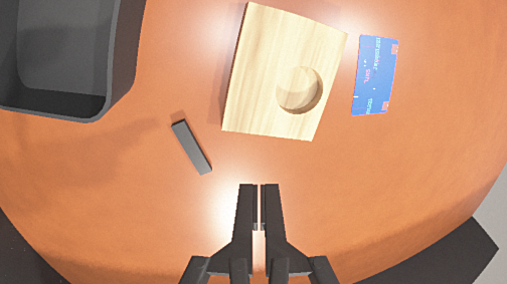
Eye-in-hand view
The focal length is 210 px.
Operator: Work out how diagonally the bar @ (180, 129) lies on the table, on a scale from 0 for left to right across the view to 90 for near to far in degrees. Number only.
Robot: 72
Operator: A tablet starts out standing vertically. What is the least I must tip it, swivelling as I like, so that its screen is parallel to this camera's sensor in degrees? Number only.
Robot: 57
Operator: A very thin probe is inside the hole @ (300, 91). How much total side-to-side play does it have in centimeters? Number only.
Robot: 4
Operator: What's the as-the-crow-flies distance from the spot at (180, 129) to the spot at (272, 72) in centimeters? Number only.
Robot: 9
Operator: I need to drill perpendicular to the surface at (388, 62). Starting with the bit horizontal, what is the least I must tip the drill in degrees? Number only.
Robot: 90
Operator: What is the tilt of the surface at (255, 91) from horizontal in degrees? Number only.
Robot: 0
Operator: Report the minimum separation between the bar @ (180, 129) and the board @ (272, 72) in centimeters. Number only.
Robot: 3
